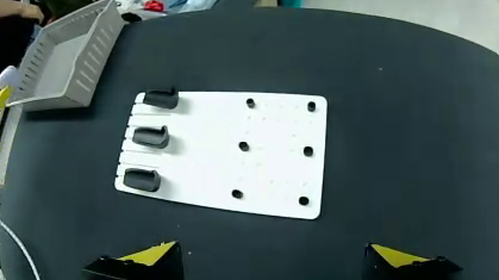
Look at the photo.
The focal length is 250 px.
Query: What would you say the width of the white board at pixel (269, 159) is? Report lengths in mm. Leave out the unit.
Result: 159
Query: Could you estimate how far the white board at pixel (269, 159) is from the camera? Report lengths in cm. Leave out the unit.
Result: 31
